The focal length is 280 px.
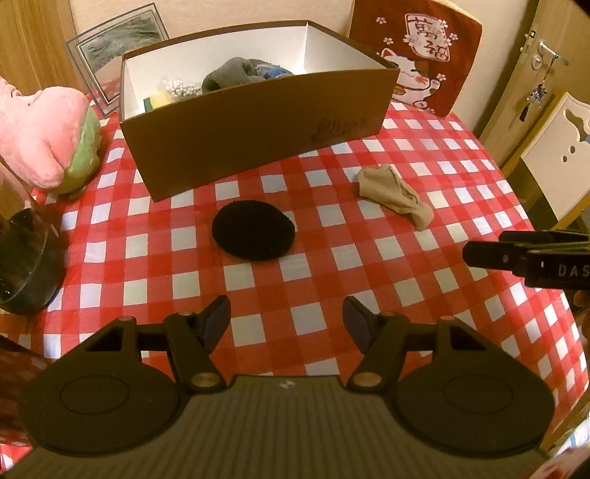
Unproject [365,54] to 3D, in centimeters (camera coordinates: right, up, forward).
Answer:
(12.0, 27.0, 33.7)

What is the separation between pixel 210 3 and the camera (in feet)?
1.39

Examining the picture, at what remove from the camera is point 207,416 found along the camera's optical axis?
47 millimetres

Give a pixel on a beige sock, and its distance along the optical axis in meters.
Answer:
(396,193), 0.311 meters

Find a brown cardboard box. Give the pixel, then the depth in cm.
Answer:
(257, 122), 28.0 cm

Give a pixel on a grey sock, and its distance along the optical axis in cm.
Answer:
(231, 75), 29.1 cm

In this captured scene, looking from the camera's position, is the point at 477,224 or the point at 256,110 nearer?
the point at 256,110

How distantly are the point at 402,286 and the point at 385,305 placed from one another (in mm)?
31

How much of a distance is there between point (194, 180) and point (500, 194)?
462 mm

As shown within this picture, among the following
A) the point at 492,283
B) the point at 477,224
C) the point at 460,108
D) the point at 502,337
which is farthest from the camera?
the point at 460,108

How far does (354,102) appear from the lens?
31.7 centimetres

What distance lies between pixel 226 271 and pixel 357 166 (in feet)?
0.72

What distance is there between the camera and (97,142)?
0.31 m

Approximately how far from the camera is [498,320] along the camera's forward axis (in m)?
0.24

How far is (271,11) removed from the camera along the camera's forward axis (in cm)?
47.2

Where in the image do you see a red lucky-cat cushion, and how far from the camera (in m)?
(420, 51), 0.362 m

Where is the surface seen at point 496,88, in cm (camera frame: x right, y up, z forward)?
(78.4, 54.1, 69.0)

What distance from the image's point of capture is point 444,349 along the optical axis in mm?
67

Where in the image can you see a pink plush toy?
(44,136)

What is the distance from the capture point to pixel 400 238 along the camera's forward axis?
0.30 metres

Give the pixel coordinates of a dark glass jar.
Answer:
[26,254]

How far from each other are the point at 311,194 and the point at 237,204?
0.09 meters

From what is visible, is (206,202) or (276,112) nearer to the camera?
(276,112)
